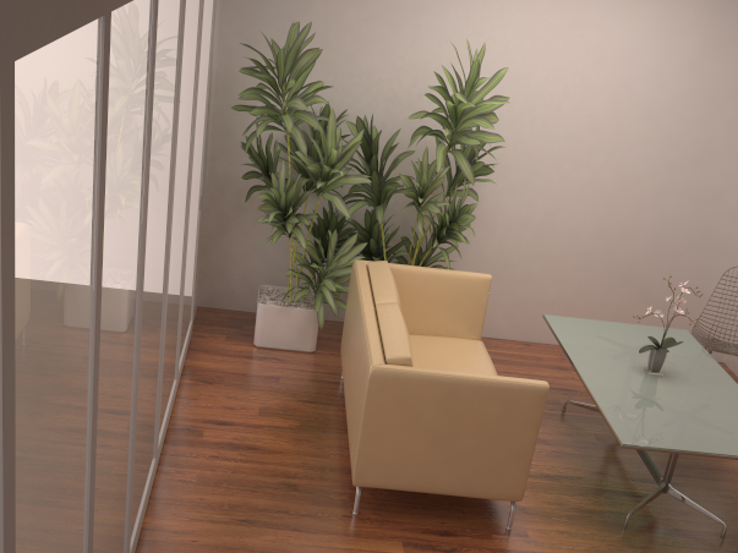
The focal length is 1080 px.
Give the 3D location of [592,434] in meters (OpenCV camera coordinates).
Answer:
(1.37, 0.97, 6.66)

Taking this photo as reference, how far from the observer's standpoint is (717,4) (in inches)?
296

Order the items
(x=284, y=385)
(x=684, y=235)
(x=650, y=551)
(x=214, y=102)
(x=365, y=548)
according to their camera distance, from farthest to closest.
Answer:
1. (x=684, y=235)
2. (x=214, y=102)
3. (x=284, y=385)
4. (x=650, y=551)
5. (x=365, y=548)

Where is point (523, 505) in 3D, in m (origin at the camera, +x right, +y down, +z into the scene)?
(0.81, 1.20, 5.64)

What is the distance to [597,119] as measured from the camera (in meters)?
7.69

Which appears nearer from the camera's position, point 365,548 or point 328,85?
point 365,548

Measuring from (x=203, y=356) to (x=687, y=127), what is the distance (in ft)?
12.0

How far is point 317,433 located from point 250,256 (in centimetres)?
206

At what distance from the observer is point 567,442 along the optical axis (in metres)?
6.51

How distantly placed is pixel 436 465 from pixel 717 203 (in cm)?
370

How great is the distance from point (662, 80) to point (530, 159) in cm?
99

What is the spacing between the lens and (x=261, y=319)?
724 cm

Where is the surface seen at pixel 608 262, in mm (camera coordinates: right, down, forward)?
(1722, -87, 8004)

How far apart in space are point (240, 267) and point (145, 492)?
3.08 meters

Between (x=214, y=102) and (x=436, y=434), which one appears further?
(x=214, y=102)

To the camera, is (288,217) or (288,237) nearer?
(288,217)

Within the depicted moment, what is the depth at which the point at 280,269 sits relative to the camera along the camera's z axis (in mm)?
7869

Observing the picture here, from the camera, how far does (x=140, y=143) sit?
144 inches

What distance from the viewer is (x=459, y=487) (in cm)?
528

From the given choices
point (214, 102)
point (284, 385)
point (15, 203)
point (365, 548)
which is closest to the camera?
point (15, 203)

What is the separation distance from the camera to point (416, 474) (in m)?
5.24

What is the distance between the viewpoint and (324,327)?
7.86 m

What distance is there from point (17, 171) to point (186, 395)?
455cm
